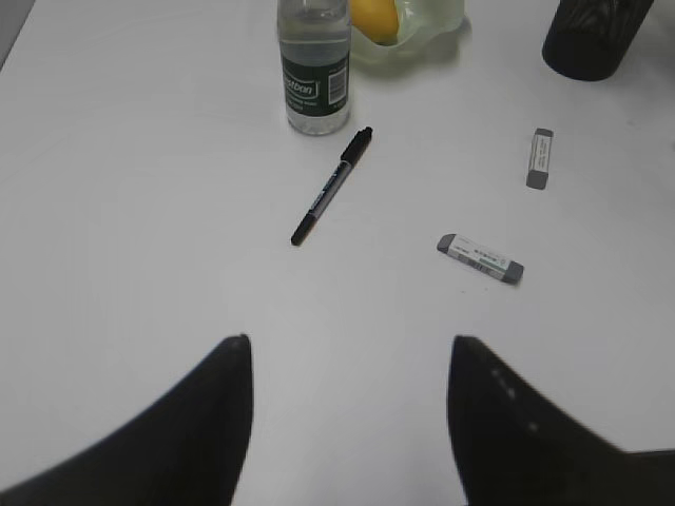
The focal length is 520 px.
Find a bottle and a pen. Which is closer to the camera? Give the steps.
Bottle: at (312, 26), depth ≈ 39.3 cm
Pen: at (360, 142), depth ≈ 46.2 cm
Comparison: 39.3 < 46.2
Closer to the camera: bottle
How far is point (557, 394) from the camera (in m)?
0.343
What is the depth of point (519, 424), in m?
0.081
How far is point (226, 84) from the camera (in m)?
0.519
